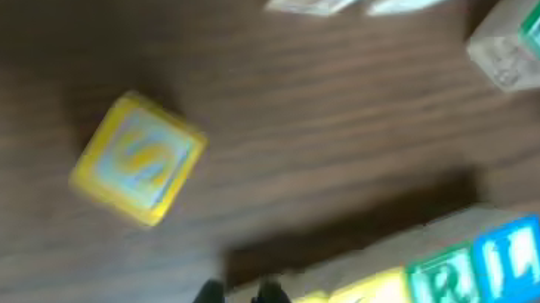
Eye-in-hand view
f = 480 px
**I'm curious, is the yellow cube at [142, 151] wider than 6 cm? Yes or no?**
no

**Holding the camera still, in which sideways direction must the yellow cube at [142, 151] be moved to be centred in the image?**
right

